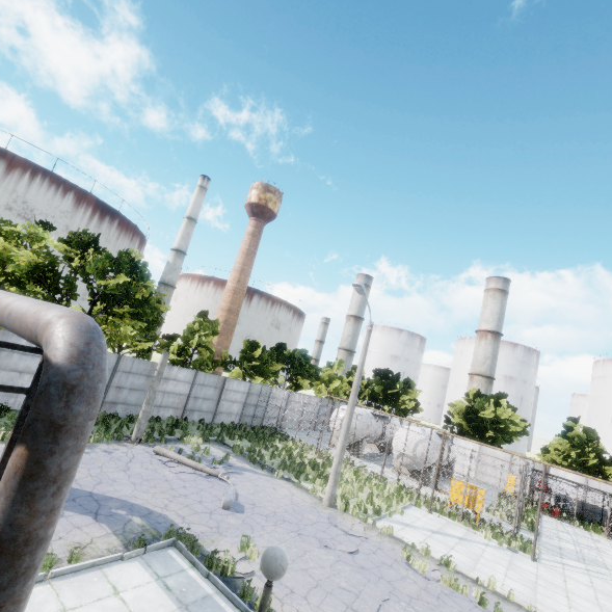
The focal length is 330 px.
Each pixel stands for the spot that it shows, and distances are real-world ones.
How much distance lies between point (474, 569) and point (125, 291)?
22586 millimetres

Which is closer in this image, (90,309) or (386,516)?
(386,516)

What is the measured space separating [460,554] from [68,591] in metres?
14.5

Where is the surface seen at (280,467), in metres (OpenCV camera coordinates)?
(-1.51, 9.28, 18.77)

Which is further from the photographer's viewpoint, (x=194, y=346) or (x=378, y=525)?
(x=194, y=346)

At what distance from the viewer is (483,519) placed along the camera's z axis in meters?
19.5

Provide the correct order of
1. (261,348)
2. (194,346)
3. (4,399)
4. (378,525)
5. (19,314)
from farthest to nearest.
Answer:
(261,348)
(194,346)
(4,399)
(378,525)
(19,314)

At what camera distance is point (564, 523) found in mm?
26032

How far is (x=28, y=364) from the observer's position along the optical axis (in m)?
16.2

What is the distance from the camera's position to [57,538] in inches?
310

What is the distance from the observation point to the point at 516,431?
40.2 m

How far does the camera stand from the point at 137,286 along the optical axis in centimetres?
2006

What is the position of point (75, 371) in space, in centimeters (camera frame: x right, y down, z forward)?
(-229, 66, 324)

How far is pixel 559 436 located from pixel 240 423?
32039mm

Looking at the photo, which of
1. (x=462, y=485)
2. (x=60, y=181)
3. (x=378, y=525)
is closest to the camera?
(x=378, y=525)

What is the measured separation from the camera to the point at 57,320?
11.8ft

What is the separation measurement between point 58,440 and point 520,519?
1020 inches

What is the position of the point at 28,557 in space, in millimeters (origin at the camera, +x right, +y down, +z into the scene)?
(-2549, 2314, 2933)

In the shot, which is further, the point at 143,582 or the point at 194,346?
the point at 194,346

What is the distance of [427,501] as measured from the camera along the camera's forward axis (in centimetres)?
1938

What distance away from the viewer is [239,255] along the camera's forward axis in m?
70.4

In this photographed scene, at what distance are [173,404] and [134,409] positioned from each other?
2683mm

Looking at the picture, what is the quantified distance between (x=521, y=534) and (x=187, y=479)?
60.0ft
